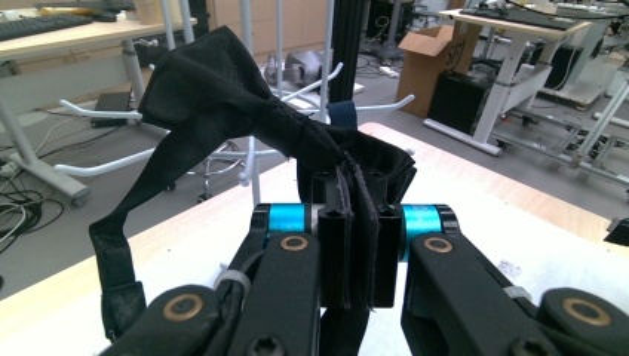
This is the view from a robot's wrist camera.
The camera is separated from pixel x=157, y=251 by 38.8 cm.
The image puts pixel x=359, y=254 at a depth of 8.3 cm.
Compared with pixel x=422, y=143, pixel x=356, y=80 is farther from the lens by 212.2 cm.
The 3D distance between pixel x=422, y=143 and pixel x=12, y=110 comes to 164.0 cm.
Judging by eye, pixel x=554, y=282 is 36.5 cm from the camera.
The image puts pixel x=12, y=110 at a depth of 133.4 cm.
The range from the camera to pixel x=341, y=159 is 10.5 cm.
